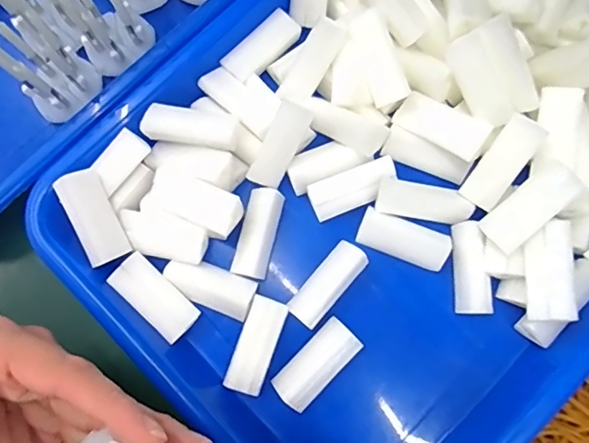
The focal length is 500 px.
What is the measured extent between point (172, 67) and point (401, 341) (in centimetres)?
18.2

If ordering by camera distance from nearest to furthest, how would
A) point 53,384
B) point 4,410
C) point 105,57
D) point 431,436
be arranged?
point 53,384 < point 4,410 < point 431,436 < point 105,57

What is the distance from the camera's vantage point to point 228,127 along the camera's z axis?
0.826 feet

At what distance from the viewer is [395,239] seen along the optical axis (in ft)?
0.826

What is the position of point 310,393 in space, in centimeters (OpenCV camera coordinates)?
(0.8, 8.3, 24.1)

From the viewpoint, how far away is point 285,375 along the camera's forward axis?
0.792 ft

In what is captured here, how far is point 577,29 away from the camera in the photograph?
240mm

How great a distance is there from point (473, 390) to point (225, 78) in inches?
8.05

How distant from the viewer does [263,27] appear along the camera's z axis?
270 mm

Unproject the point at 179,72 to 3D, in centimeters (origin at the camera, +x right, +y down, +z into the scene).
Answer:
(-6.0, -7.7, 25.7)

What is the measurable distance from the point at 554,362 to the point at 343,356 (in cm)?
9.7

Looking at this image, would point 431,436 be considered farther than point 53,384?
Yes

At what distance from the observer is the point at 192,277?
0.826 ft

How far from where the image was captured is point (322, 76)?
258 mm

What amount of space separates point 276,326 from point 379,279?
58 mm

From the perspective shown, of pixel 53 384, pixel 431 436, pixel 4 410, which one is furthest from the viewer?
pixel 431 436

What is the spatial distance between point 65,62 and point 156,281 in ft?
0.428

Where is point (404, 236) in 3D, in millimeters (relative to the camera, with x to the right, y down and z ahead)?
(56, 8, 251)

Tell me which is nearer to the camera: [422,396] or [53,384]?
[53,384]

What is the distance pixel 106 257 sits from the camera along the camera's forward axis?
0.808ft

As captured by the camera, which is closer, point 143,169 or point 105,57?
point 143,169

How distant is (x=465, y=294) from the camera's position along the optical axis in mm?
250

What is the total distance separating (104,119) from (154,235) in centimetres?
6.5
